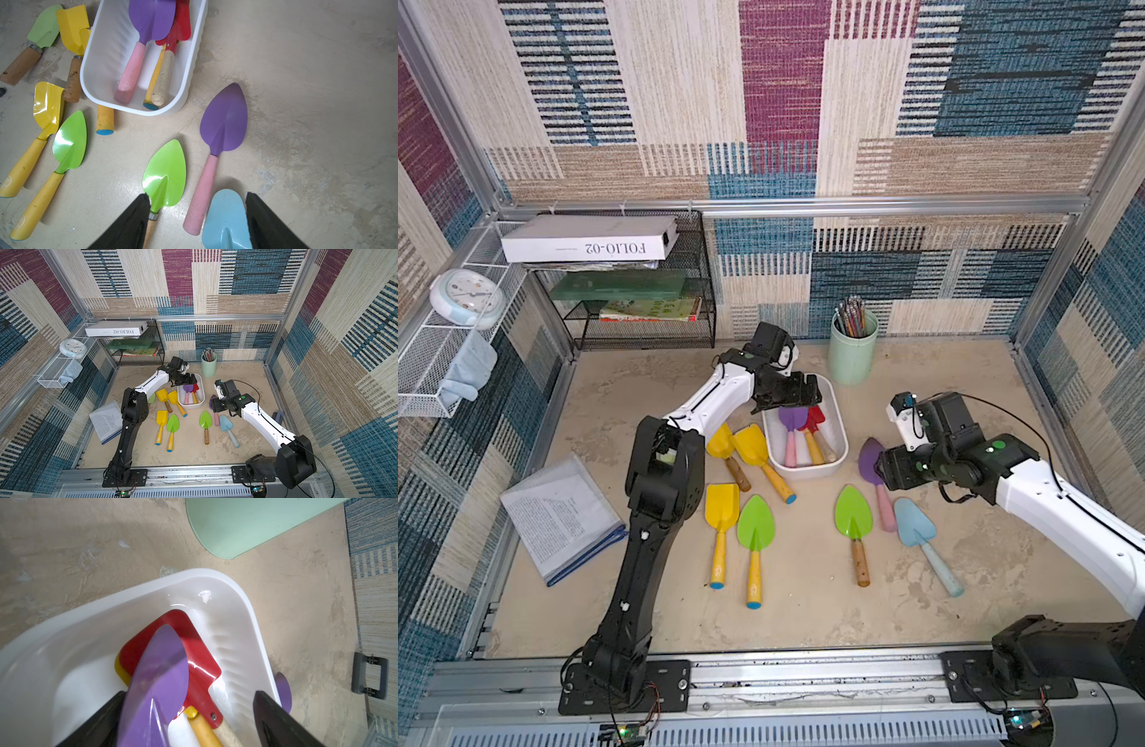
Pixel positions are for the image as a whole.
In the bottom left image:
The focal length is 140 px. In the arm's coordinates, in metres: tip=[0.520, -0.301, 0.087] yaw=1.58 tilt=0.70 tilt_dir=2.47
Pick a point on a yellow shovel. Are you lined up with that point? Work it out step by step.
Yellow shovel: pixel (120, 670)
Going straight down, the gripper lands at: (166, 672)
Offset right in the image: about -0.043 m
Offset up in the image: about 0.013 m
Image right, in the arm's axes = (cos(yaw), sin(yaw)) = (cos(1.58), sin(1.58)) = (-0.009, 1.000)
Image up, in the arm's axes = (-sin(yaw), cos(yaw)) = (-1.000, -0.009)
Move = offset right * image right + offset up * image up = -0.043 * (-0.009, 1.000) + 0.013 * (-1.000, -0.009) = (-0.013, -0.043) m
Target = tip + move = (0.520, -0.301) + (-0.013, -0.043) = (0.507, -0.344) m
Distance to move = sqrt((-0.013)^2 + (-0.043)^2) = 0.045 m
Lined up (within 0.02 m)? 0.045 >= 0.02, so no
